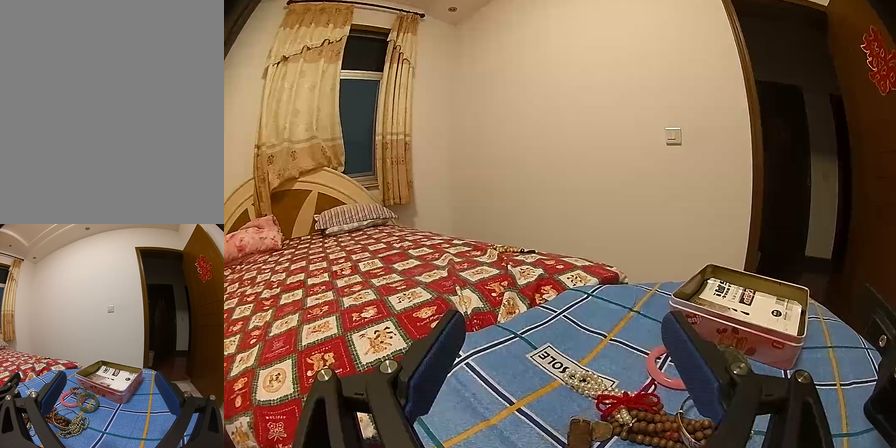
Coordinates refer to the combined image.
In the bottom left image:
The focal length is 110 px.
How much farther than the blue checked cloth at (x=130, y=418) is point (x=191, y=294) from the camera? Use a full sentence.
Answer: With the blue checked cloth at (x=130, y=418) set to zero depth, point (x=191, y=294) sits at 3.3 feet.
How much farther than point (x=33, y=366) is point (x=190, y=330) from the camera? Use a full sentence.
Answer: With point (x=33, y=366) set to zero depth, point (x=190, y=330) sits at 6.8 feet.
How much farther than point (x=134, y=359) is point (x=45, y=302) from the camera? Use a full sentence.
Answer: With point (x=134, y=359) set to zero depth, point (x=45, y=302) sits at 0.9 feet.
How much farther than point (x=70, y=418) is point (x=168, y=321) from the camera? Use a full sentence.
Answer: With point (x=70, y=418) set to zero depth, point (x=168, y=321) sits at 8.2 feet.
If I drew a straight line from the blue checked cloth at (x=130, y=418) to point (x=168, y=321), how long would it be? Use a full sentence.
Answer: Measured point to point, the blue checked cloth at (x=130, y=418) and point (x=168, y=321) are 9.9 feet apart.
